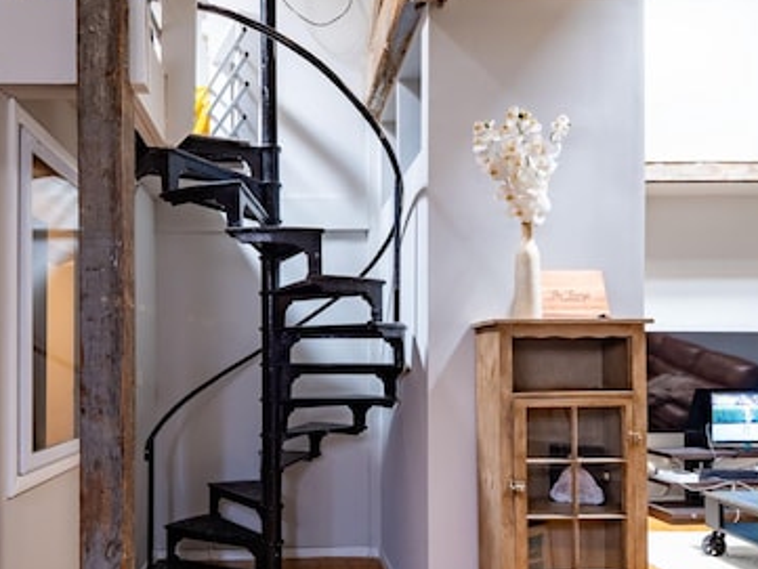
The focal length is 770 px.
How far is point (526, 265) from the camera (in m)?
3.168
